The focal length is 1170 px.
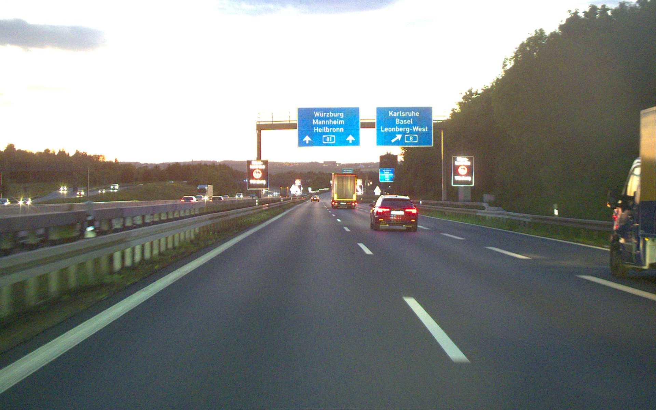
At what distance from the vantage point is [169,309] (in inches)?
583

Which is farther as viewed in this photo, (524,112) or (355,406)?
(524,112)

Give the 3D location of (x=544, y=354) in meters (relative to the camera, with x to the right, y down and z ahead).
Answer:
(2.03, 1.42, 10.87)

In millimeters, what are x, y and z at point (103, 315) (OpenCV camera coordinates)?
(-2621, 1336, 13771)

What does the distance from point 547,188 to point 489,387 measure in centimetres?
7085

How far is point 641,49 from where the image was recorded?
197 feet

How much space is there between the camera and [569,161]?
7191 cm

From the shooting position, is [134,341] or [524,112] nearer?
[134,341]

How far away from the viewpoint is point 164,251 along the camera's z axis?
27.4 m

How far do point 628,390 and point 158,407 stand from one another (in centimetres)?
359

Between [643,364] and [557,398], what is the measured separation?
6.63ft

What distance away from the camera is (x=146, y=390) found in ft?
29.0

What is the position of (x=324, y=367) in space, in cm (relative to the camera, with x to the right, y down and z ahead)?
(-1, 140, 988)

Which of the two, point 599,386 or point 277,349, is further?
point 277,349

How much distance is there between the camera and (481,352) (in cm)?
1097

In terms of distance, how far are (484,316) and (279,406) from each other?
21.5ft

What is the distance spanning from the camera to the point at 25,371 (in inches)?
379

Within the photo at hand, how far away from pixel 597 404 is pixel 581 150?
231 feet

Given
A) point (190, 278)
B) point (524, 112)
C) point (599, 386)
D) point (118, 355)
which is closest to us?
point (599, 386)

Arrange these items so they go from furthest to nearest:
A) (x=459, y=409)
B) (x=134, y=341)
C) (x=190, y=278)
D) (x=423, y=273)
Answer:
(x=423, y=273), (x=190, y=278), (x=134, y=341), (x=459, y=409)

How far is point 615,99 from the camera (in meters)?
62.0

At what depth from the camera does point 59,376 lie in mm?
9383

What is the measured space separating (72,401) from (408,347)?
12.8ft
